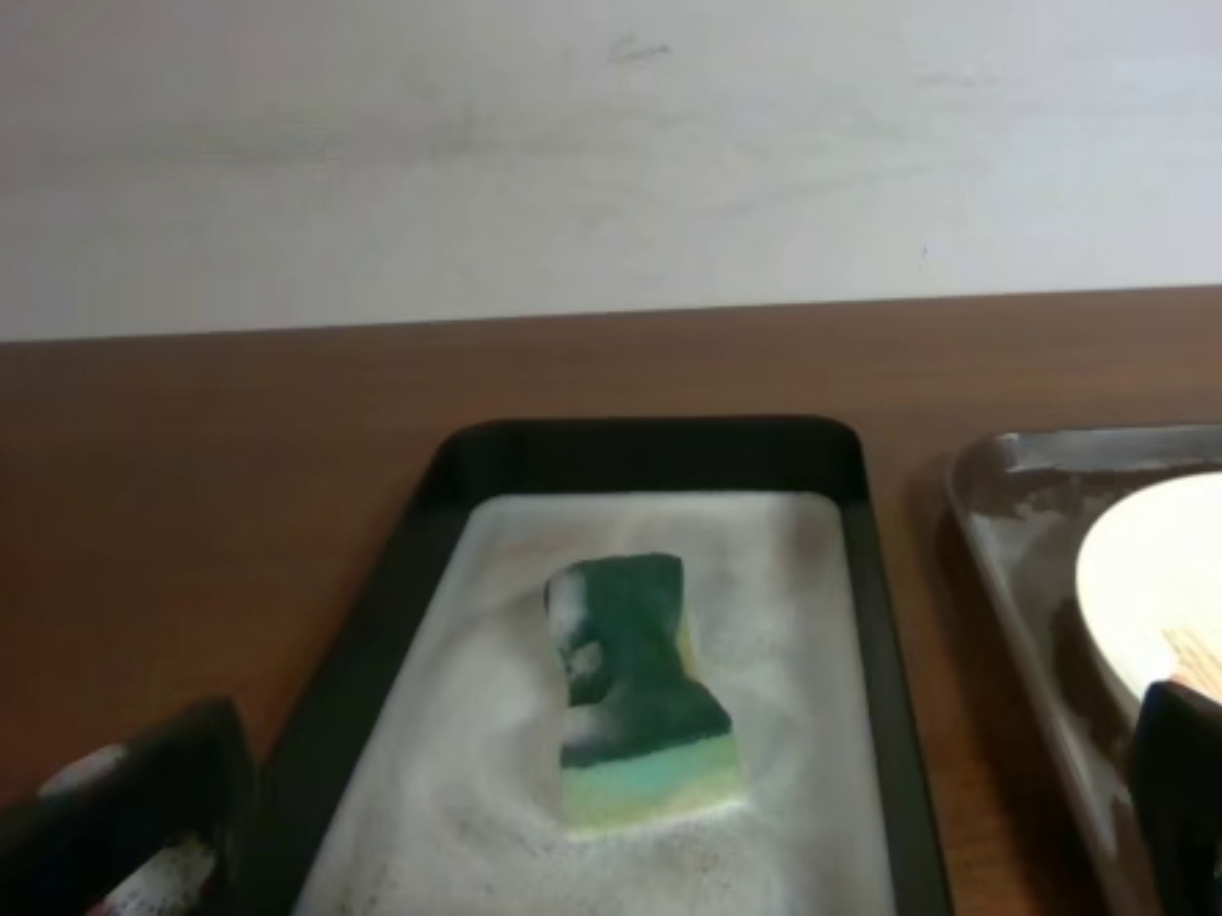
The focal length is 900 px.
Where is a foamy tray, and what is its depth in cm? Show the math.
Location: (409, 823)
Opposite edges: (321, 666), (900, 666)
Apparent size = 900 - 321 = 579 px
Physical size ≈ 19.6 cm
Depth = focal length × physical size / apparent size = 900 × 19.6 / 579 = 30.5 cm
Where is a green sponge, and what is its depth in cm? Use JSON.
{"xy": [649, 746], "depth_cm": 26.6}
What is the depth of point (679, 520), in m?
0.41
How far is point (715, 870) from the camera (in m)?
0.26
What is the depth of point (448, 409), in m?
0.53
